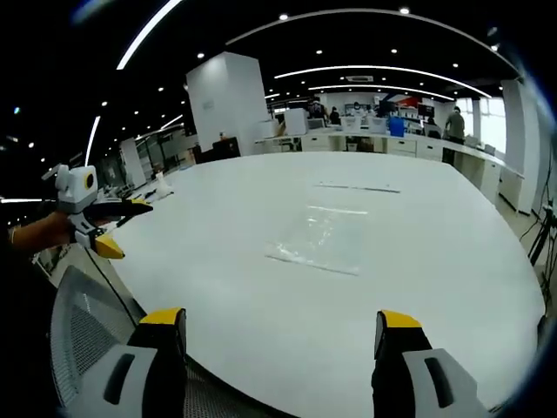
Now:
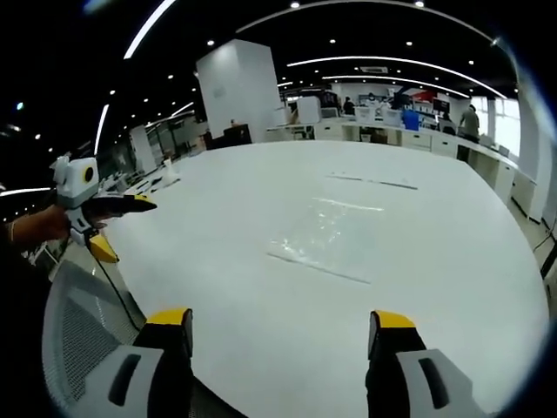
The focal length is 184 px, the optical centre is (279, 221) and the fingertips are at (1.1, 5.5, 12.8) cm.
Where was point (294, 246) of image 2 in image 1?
[289, 248]
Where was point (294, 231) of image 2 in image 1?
[287, 235]
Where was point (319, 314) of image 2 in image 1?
[317, 307]
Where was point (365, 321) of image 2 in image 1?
[368, 319]
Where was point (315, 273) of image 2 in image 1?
[310, 270]
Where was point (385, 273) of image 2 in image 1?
[374, 268]
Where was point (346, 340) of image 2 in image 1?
[346, 335]
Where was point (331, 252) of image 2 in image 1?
[322, 252]
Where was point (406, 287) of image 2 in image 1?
[395, 281]
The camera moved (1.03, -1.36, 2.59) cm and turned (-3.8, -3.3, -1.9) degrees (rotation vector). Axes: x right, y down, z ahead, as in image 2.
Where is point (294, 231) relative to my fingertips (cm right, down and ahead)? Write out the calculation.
Same point in image 1: (287, 235)
Lens distortion: small
With the camera's turn undone = (287, 235) rotated by (3.8, 3.3, 1.9) degrees = (297, 223)
Shift in y = 223 - 231 = -8 px, too small to triangulate
Estimated depth ~ 34.9 cm
Right of the camera = (x - centre x) * depth / focal length = (294 - 279) * 34.9 / 184 = 2.8 cm
Down from the camera = (y - centre y) * depth / focal length = (231 - 221) * 34.9 / 184 = 1.9 cm
From the fingertips = (right, down, depth) - fingertips = (2.8, 1.9, 34.9) - (1.1, 5.5, 12.8) = (1.7, -3.6, 22.1) cm
Would the fingertips close on that exact spot? no
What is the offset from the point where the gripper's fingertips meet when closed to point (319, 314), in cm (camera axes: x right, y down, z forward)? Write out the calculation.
Same point in image 1: (317, 307)
Lens distortion: too large to triangulate
Estimated depth ~ 20.2 cm
Right of the camera ~ 4.9 cm
Down from the camera ~ 11.4 cm
From the fingertips = (right, down, depth) - fingertips = (4.9, 11.4, 20.2) - (1.1, 5.5, 12.8) = (3.8, 5.9, 7.4) cm
Would the fingertips close on that exact spot? no
